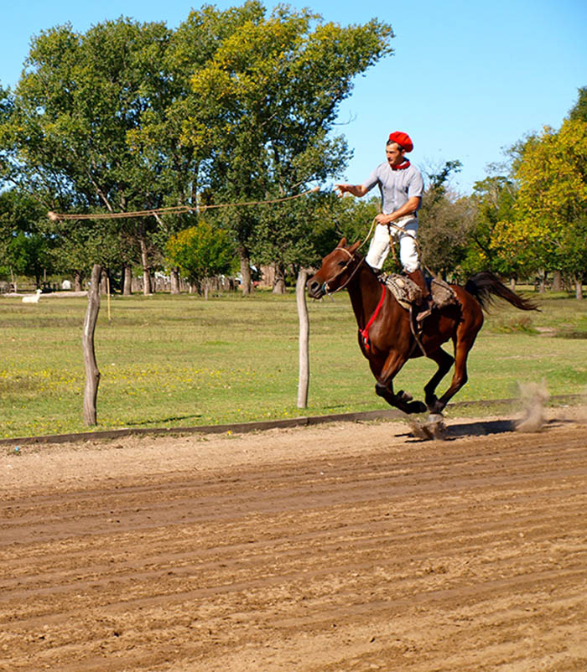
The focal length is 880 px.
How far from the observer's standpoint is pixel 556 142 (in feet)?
193

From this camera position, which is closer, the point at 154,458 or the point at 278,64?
the point at 154,458

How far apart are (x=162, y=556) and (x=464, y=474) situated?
436cm

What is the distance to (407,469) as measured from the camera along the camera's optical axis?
10391mm

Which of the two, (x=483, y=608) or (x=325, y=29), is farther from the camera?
(x=325, y=29)

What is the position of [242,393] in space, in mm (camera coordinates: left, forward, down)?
(1085, 18828, 1228)

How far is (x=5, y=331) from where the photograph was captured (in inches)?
1410

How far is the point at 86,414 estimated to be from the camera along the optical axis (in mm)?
13914

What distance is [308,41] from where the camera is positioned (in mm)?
76000

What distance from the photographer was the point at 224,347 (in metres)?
31.5

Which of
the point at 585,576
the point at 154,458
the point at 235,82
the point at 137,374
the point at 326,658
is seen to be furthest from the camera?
the point at 235,82

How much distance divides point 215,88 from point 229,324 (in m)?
38.2

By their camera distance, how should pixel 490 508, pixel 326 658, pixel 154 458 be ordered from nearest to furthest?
1. pixel 326 658
2. pixel 490 508
3. pixel 154 458

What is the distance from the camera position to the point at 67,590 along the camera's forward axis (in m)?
6.09

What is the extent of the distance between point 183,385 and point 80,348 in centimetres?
1011

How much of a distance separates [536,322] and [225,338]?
16.6m

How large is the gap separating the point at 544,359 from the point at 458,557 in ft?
67.2

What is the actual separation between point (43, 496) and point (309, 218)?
71.0 meters

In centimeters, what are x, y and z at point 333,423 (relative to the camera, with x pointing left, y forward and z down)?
(-65, 1441, 143)

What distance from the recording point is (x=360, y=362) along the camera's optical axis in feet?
85.9

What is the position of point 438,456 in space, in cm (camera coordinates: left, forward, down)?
(-187, 1130, 154)

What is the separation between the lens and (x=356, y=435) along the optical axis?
1328 centimetres

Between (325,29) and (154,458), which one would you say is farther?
(325,29)
